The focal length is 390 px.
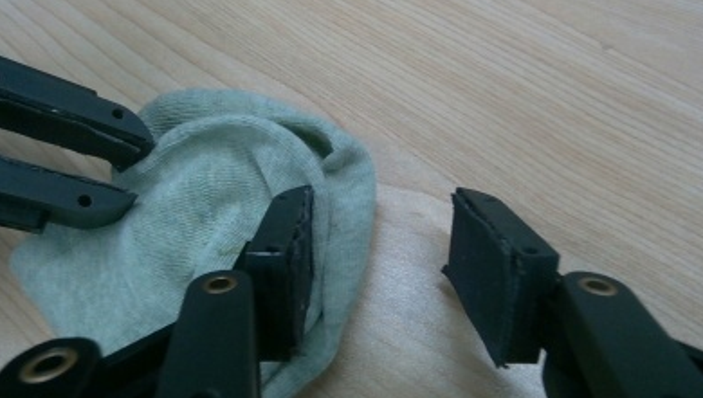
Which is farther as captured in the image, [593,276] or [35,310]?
[35,310]

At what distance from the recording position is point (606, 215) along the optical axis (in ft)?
0.39

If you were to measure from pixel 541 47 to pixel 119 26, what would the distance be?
0.597 ft

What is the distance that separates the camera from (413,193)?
0.415ft

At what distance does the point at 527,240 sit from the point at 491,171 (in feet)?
0.19

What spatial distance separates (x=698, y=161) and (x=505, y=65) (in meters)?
0.07

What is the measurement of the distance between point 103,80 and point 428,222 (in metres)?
0.15

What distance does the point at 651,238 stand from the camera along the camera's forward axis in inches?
4.46

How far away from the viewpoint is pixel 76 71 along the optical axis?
0.547 ft

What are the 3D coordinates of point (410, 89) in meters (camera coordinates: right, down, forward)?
(0.022, -0.041, 0.145)

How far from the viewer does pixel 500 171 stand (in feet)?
0.42

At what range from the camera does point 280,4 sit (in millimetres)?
172

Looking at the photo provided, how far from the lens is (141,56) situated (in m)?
0.17

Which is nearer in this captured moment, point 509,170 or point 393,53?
point 509,170

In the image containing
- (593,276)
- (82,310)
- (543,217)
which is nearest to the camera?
(593,276)

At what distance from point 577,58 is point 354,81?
83 mm

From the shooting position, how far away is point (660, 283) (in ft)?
0.35

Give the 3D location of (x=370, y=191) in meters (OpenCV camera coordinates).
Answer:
(0.005, -0.002, 0.105)

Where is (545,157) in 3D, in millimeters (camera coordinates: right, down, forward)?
(63, -14, 127)

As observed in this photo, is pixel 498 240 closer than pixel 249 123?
Yes

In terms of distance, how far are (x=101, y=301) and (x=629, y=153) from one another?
16.0 cm

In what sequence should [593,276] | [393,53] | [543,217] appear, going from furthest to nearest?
[393,53] > [543,217] > [593,276]

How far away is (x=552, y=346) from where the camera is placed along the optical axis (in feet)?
0.22
